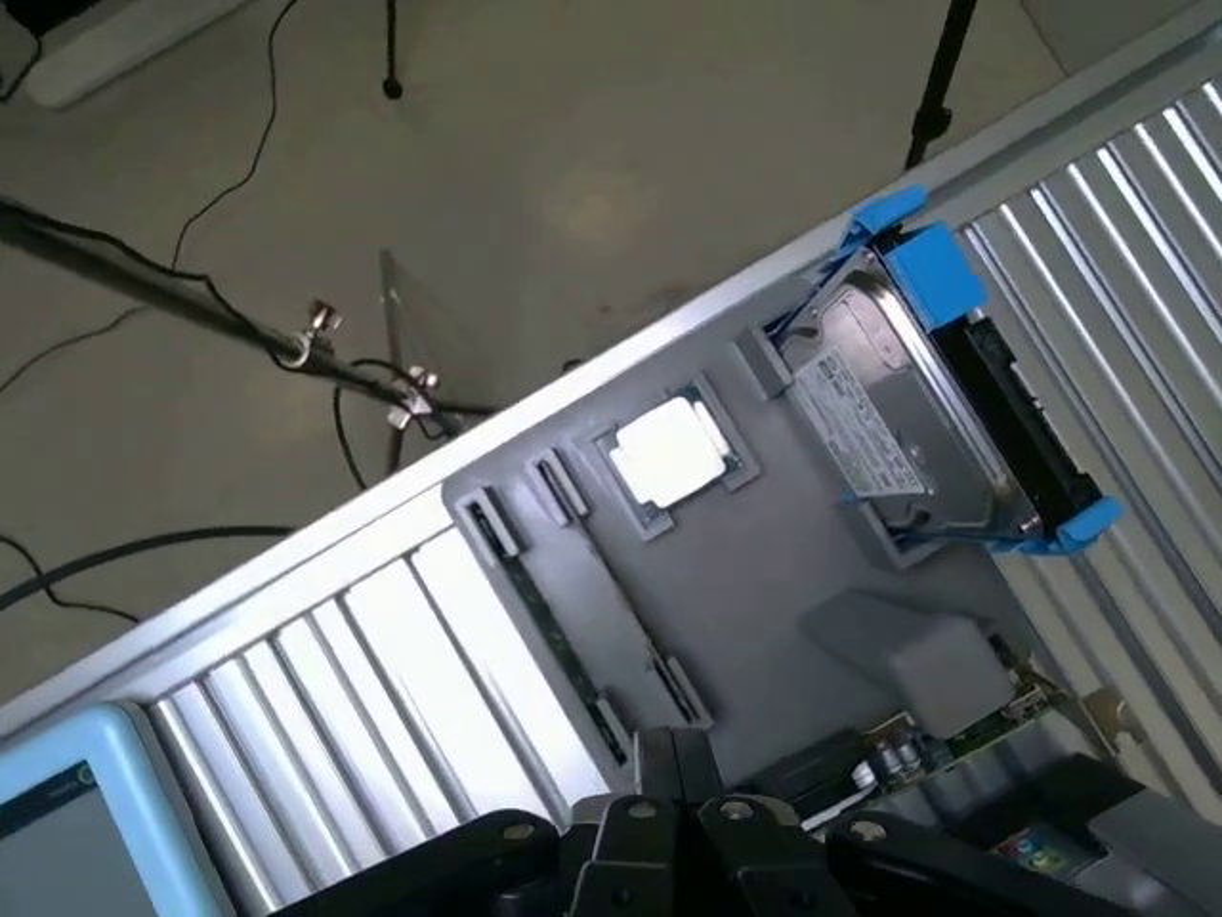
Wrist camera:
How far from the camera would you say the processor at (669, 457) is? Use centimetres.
34.5 centimetres.

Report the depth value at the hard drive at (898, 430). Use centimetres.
25.4 centimetres.

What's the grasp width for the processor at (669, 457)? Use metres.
0.045 metres.

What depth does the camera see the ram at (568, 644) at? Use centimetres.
35.1 centimetres.

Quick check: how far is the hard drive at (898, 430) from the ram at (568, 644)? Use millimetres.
179 millimetres.

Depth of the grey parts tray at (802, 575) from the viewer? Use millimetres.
353 millimetres.

